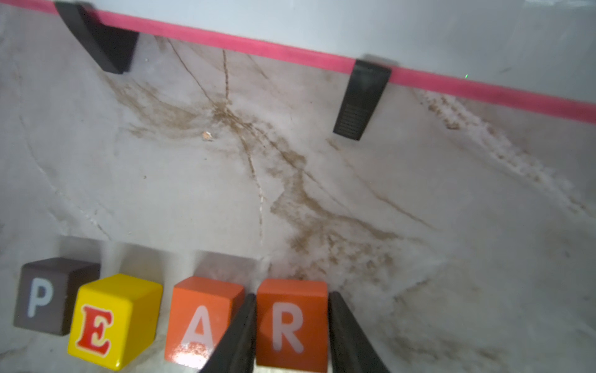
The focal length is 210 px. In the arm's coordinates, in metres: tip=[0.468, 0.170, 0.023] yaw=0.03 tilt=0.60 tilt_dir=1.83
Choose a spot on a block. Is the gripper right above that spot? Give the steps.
Block: pixel (199, 320)
Going straight down, the gripper lands at: (295, 304)
Error right in the image ≈ -0.039 m
Error up in the image ≈ -0.004 m
Image right, in the arm's axes = (cos(yaw), sin(yaw)) = (cos(0.03), sin(0.03)) = (1.000, 0.030)
Image up, in the arm's axes = (-sin(yaw), cos(yaw)) = (-0.030, 1.000)
Move = error right × image right + error up × image up = -0.039 × (1.000, 0.030) + (-0.004) × (-0.030, 1.000) = (-0.039, -0.005) m
Goal = tip + move = (0.468, 0.170) + (-0.039, -0.005) = (0.429, 0.165) m
Length of the move = √((-0.039)² + (-0.005)²) = 0.039 m
Lined up (within 0.02 m)? 0.039 ≥ 0.02, so no
